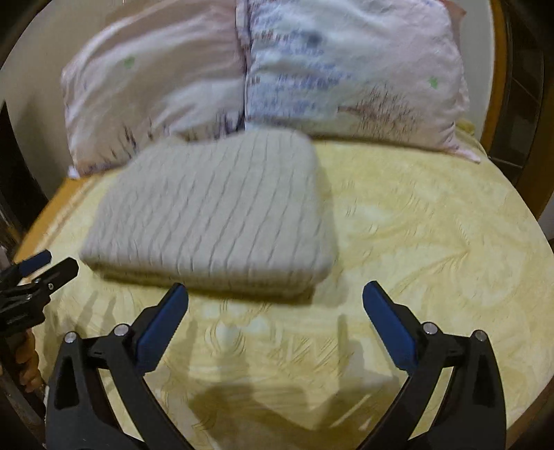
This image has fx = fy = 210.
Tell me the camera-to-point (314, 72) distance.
approx. 9.6 in
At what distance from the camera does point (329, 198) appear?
approx. 9.1 in
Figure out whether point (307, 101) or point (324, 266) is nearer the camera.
point (324, 266)
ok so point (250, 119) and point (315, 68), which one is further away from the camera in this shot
point (250, 119)
